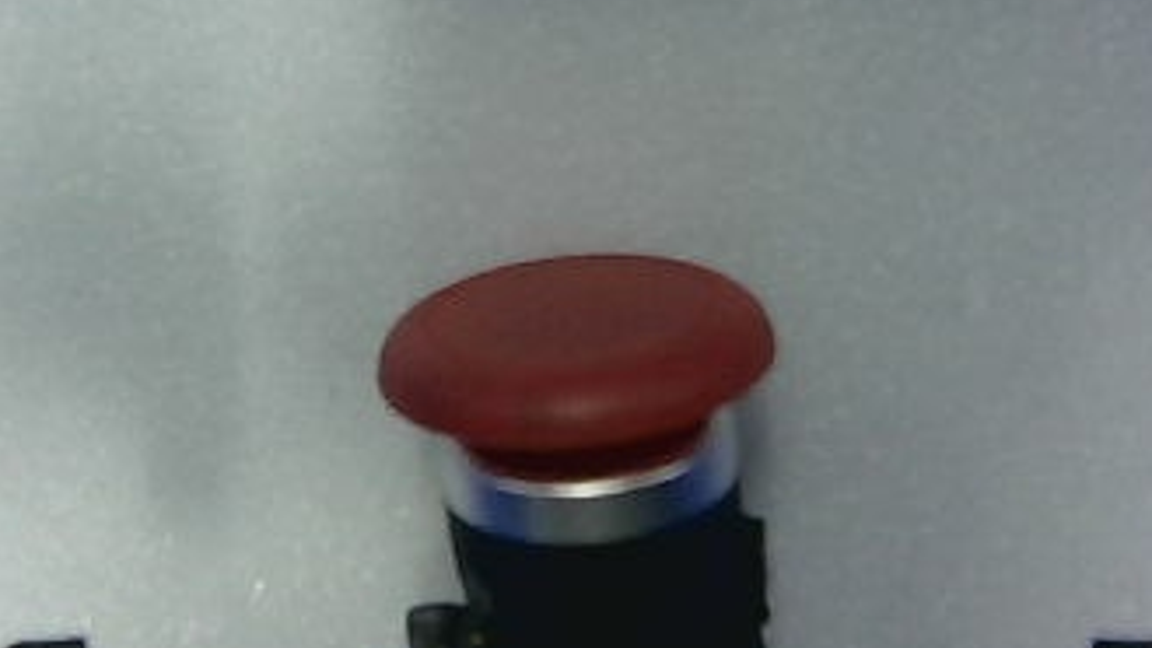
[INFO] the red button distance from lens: 14.8 centimetres.
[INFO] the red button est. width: 3.6 centimetres.
